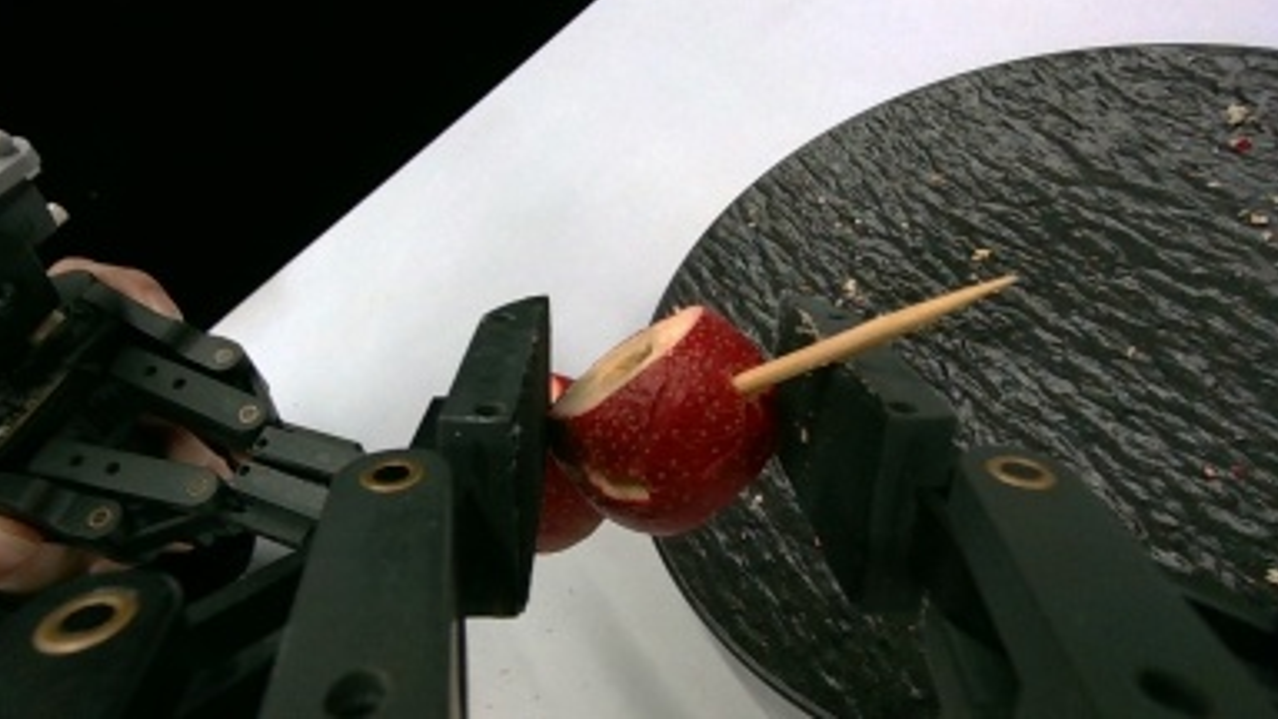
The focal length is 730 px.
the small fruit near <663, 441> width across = 2.7 cm
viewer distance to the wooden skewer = 8.3 cm
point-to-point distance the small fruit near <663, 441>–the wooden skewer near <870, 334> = 2.7 cm
